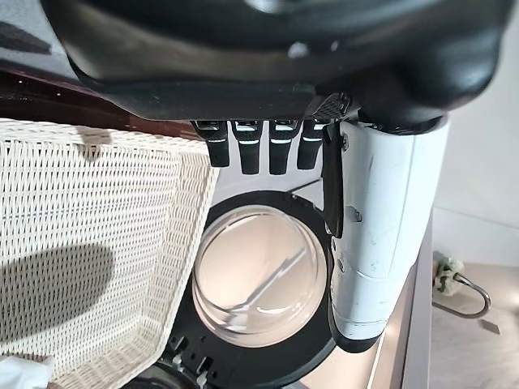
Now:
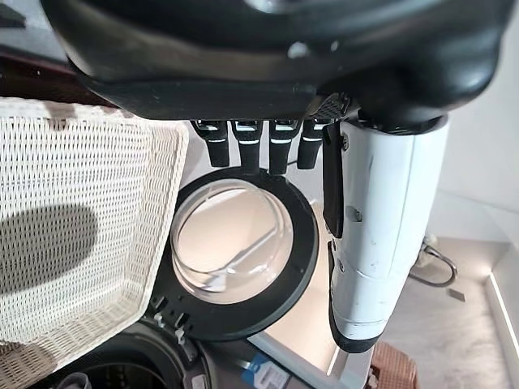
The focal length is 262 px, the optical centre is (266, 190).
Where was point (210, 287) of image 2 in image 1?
[231, 325]
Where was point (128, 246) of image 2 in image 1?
[148, 280]
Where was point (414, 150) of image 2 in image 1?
on the gripper
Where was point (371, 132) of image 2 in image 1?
on the gripper
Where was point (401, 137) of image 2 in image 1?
on the gripper
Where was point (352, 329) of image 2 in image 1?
on the gripper
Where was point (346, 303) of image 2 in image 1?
on the gripper
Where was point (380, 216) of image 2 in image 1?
on the gripper
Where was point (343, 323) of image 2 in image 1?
on the gripper
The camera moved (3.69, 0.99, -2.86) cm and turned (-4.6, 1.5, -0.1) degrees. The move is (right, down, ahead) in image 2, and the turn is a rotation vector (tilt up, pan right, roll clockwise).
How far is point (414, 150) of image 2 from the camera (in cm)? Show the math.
Same point in image 1: it moves with the camera, so can't triangulate
Depth: about 6.0 cm
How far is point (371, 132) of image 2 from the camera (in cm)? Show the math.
Same point in image 1: it moves with the camera, so can't triangulate
Depth: about 6.1 cm
